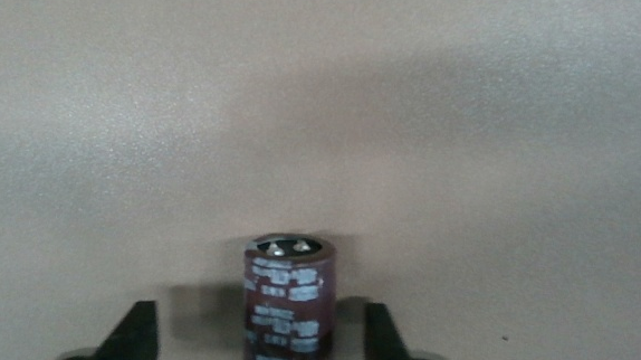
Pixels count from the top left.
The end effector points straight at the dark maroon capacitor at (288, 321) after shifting 1.1 centimetres right and 2.0 centimetres up.
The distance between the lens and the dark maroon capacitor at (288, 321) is 12.8 centimetres.
